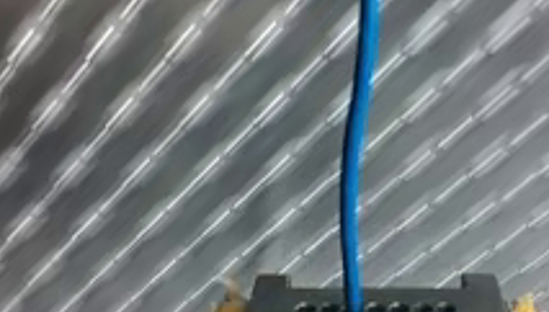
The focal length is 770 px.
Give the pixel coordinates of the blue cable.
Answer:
[362, 99]

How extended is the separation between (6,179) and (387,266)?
0.119 metres

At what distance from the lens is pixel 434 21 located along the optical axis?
0.193 meters

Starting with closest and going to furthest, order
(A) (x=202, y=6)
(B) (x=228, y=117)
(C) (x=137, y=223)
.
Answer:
1. (A) (x=202, y=6)
2. (B) (x=228, y=117)
3. (C) (x=137, y=223)

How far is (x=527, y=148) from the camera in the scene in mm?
215

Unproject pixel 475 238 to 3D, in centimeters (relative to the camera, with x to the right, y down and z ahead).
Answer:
(6.3, 2.6, 23.8)

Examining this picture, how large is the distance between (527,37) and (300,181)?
0.077 metres

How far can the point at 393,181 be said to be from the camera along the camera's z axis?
0.744 feet

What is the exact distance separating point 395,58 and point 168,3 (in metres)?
0.058

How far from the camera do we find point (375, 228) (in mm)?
239

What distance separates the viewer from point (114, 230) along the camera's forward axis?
249 mm

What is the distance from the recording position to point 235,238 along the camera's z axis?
0.247m

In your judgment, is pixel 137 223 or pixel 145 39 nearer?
pixel 145 39

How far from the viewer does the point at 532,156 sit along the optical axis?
0.216 meters

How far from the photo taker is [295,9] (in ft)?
0.640

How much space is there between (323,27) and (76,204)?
0.098 m

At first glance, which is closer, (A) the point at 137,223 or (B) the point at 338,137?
(B) the point at 338,137

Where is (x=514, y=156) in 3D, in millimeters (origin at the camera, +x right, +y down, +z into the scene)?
(68, 0, 217)
